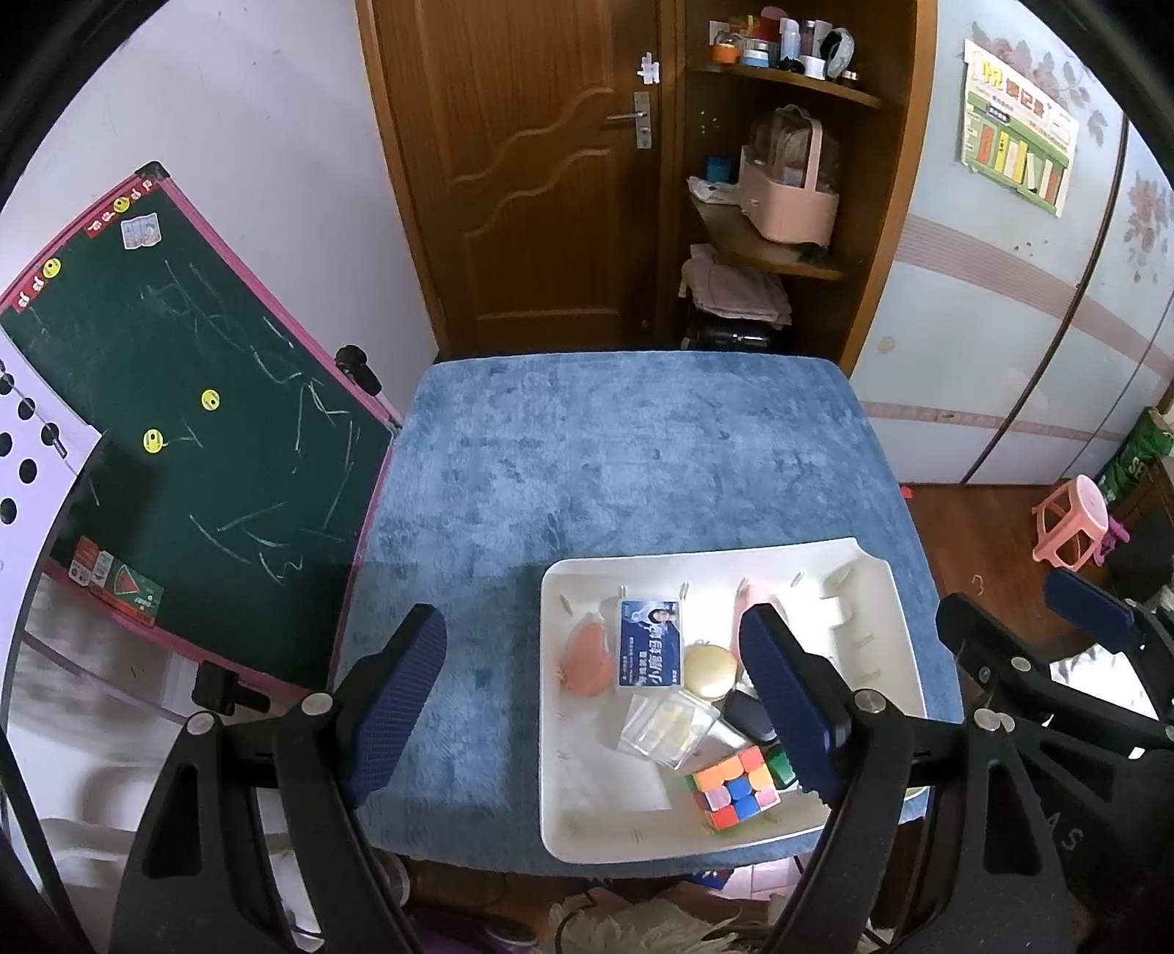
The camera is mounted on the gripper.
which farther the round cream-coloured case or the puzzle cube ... The round cream-coloured case
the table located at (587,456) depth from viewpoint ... 51.9 centimetres
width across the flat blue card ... 5.1 centimetres
